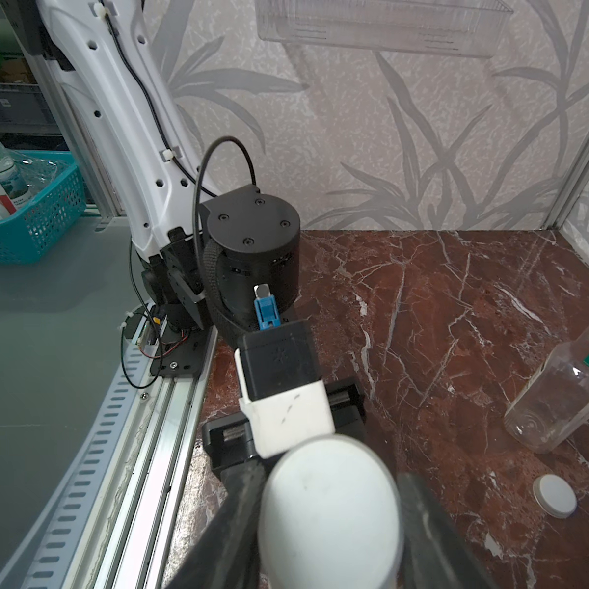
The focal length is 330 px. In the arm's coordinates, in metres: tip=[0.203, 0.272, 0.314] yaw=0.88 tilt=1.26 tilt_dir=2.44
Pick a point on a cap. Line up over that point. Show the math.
Cap: at (328, 500)
Where the gripper would land: (330, 486)
Error right in the image: about -0.001 m
Error up in the image: about -0.006 m
Image right, in the arm's axes = (cos(yaw), sin(yaw)) = (cos(0.88), sin(0.88)) = (0.637, 0.771)
Image up, in the arm's axes = (-sin(yaw), cos(yaw)) = (-0.771, 0.637)
Move = error right * image right + error up * image up = -0.001 * (0.637, 0.771) + (-0.006) * (-0.771, 0.637) = (0.004, -0.005) m
New position = tip + move = (0.203, 0.272) + (0.004, -0.005) = (0.207, 0.267) m
Distance to move = sqrt(0.004^2 + (-0.005)^2) = 0.006 m
Already lined up (within 0.02 m)? 0.006 < 0.02, so yes
